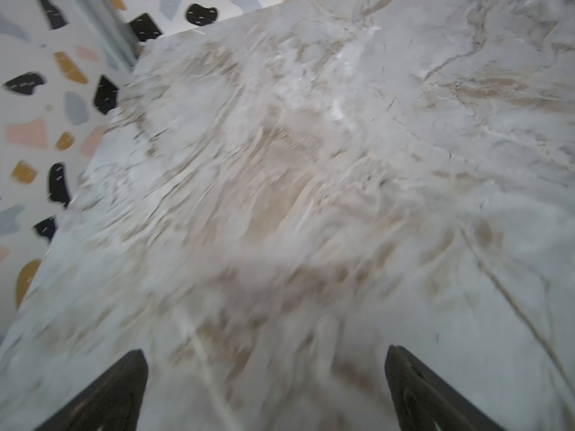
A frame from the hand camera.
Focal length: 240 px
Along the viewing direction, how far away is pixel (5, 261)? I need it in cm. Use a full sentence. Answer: The distance between the lens and pixel (5, 261) is 22.7cm.
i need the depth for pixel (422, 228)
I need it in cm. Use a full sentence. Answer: Seen from the camera, pixel (422, 228) lies at a depth of 15.0cm.
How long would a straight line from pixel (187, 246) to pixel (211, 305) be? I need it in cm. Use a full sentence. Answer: The distance from pixel (187, 246) to pixel (211, 305) is 4.8cm.
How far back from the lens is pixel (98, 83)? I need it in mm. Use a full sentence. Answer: Relative to the camera, pixel (98, 83) sits at a depth of 339mm.
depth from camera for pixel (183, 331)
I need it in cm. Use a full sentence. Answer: Pixel (183, 331) lies at roughly 14.8cm from the camera.
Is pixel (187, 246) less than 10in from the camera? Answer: yes
